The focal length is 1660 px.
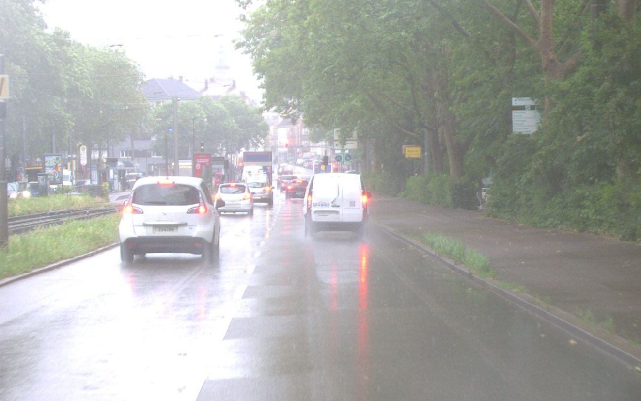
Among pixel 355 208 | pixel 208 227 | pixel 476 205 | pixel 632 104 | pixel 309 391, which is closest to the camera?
pixel 309 391

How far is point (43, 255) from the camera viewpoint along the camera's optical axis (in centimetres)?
2816

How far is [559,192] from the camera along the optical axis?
4715 centimetres

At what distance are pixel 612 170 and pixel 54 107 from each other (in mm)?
16301

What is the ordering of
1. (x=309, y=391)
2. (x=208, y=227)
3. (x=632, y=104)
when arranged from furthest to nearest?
(x=632, y=104) → (x=208, y=227) → (x=309, y=391)

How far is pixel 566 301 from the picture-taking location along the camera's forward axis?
19.8 metres

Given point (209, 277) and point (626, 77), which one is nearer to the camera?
point (209, 277)

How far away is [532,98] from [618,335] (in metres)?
37.4

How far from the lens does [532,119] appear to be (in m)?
52.7

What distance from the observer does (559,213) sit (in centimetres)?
4668

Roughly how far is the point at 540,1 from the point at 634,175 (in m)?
13.9

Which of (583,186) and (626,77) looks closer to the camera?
(626,77)

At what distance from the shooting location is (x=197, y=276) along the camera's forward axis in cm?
3094

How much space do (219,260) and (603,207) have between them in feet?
40.2

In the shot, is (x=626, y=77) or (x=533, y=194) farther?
(x=533, y=194)

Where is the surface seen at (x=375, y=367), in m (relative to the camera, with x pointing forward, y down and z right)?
(13.83, 1.38, 0.46)

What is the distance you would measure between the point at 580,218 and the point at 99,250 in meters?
13.1

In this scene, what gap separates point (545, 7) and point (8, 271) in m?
28.8

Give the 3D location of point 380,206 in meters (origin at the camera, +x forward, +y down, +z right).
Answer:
(44.69, 0.16, 1.62)

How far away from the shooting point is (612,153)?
1542 inches

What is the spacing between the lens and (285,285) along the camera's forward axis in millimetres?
24225

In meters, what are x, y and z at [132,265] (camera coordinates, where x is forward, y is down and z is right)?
(28.95, 1.12, -3.28)

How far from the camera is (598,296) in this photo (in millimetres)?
20449
